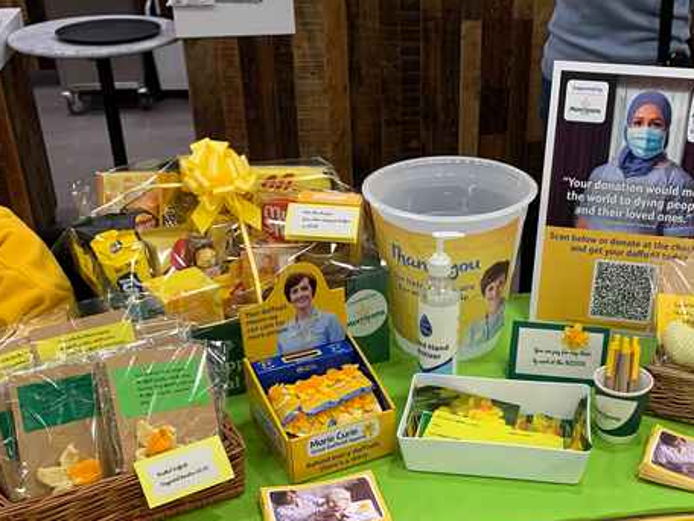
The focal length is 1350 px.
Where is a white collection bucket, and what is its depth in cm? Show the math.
Pixel: (471, 255)
Edges: (440, 157), (466, 358)
Apparent span = √((466 - 440)² + (358 - 157)²) = 203 px
Physical span ≈ 29.1 cm
Depth = focal length · physical span / apparent span = 1350 · 29.1 / 203 = 193.5 cm
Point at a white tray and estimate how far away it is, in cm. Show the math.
Pixel: (499, 451)
Edges: (399, 434), (588, 430)
Apparent span = √((588 - 399)² + (434 - 430)²) = 189 px
Physical span ≈ 24.3 cm
Depth = focal length · physical span / apparent span = 1350 · 24.3 / 189 = 173.6 cm
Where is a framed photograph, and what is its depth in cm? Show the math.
Pixel: (632, 183)
Edges: (568, 320), (687, 70)
Apparent span = √((687 - 568)² + (320 - 70)²) = 277 px
Physical span ≈ 38.8 cm
Depth = focal length · physical span / apparent span = 1350 · 38.8 / 277 = 189.1 cm
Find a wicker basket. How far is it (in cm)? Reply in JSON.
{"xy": [89, 509], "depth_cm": 162.2}
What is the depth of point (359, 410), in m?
1.760
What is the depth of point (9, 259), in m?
1.870
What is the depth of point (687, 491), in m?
1.722
